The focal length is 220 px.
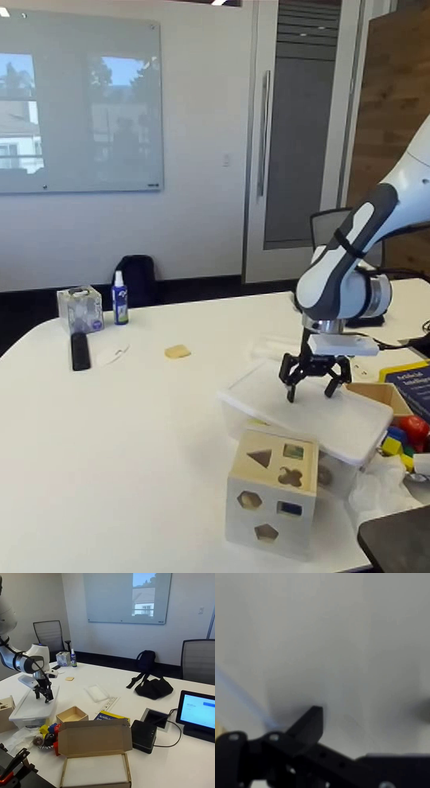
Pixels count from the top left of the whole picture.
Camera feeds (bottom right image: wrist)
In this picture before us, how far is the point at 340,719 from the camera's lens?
0.156 m

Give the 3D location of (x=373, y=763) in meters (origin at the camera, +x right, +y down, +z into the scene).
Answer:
(0.021, 0.033, 0.088)

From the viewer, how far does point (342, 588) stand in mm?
137

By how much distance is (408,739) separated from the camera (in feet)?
0.522

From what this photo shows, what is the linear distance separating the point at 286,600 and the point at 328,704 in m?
0.074

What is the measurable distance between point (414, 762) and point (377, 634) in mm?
85

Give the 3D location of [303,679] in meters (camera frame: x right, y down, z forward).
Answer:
(-0.013, 0.000, 0.150)

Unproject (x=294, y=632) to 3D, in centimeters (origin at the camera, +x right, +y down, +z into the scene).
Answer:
(-1.8, -3.2, 14.3)

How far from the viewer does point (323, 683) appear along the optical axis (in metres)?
0.151

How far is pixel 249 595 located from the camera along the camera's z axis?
0.139 m

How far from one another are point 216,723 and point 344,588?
0.213 metres

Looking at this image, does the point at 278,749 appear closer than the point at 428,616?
Yes

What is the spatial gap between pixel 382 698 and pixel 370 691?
10 mm

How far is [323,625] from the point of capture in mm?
142

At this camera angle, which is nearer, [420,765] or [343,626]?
[420,765]

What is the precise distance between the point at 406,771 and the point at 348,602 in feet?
0.335

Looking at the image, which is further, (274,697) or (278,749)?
(274,697)

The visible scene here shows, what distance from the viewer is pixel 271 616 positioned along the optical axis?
142 millimetres

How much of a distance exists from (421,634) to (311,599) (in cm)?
7.5

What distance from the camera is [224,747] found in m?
0.098

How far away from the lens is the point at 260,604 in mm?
140
